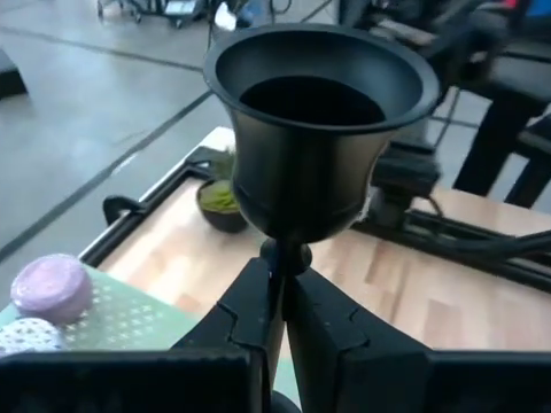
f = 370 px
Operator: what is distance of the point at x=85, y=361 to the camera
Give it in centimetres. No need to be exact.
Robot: 3cm
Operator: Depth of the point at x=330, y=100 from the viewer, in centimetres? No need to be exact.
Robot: 9cm
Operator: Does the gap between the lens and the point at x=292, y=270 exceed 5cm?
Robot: Yes
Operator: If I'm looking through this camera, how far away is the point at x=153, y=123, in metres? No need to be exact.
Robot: 2.33m
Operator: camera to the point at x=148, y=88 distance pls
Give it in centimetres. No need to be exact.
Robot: 267cm
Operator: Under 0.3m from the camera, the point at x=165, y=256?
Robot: No
